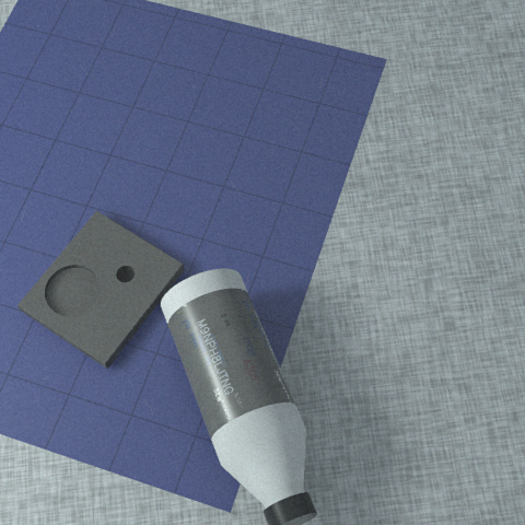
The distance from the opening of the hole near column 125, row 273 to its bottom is 9 mm.
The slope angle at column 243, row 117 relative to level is 0°.
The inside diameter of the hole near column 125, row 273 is 13 mm.
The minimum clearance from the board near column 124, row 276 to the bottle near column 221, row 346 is 16 mm.
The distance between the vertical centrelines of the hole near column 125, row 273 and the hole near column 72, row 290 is 38 mm.
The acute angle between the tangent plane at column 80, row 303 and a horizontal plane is 0°.
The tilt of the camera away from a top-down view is 25°.
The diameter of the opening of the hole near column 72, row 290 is 39 mm.
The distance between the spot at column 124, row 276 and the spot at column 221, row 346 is 119 mm.
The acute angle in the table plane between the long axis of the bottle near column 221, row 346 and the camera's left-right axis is 68°.
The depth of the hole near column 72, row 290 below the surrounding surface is 5 mm.
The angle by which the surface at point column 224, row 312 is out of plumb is 75°.
